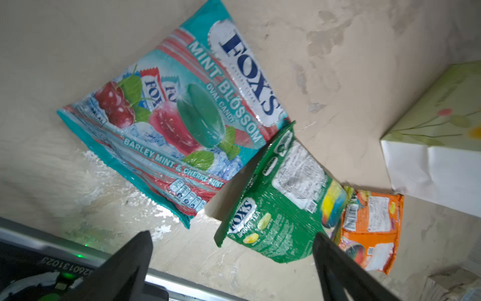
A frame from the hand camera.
> Switching this landscape shot to portrait by rotating it 90 degrees to the right, is the orange packet located at (371, 218) above or below the green snack packet located at (291, 204)?
a) below
b) above
a)
> To stop the orange packet located at (371, 218) from being pushed sideways into the green snack packet located at (291, 204), which side of the orange packet located at (371, 218) should a stopper go on, right or left, as the camera sees it?
a) right
b) left
b)
